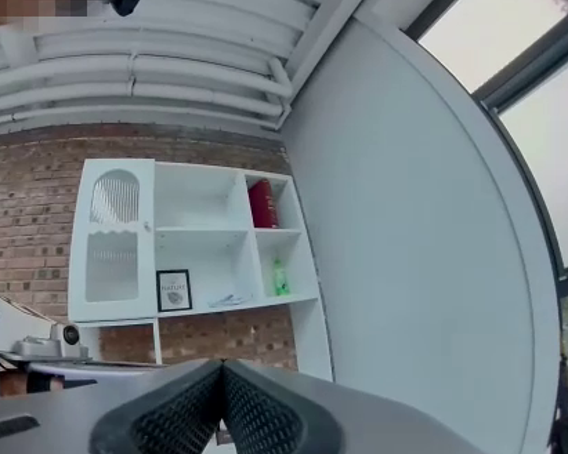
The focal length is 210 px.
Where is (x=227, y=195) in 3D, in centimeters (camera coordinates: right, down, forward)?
(-30.3, -18.0, 112.1)

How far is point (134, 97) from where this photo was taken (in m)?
1.034

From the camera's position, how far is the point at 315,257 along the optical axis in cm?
145.0

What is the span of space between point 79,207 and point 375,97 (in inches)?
57.81

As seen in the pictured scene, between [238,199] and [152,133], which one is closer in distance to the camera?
[238,199]

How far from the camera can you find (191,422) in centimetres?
5.7

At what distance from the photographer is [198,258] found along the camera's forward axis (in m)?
0.942

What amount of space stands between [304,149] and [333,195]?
462 millimetres

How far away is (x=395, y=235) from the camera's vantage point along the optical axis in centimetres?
99.8

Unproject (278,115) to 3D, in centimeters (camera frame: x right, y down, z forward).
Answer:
(-1.2, -80.1, 146.5)

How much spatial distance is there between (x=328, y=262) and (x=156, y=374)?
1341mm

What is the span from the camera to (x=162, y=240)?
767 mm

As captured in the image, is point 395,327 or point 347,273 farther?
point 347,273

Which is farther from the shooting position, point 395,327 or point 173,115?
point 173,115

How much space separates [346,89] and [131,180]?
129.4cm

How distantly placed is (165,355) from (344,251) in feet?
3.647

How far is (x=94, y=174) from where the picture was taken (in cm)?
60.6

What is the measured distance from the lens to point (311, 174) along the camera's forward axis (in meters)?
1.516

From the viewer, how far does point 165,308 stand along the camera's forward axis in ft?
2.423

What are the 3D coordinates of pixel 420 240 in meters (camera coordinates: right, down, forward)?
(0.605, 0.044, 0.895)

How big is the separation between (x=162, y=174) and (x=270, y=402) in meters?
1.002
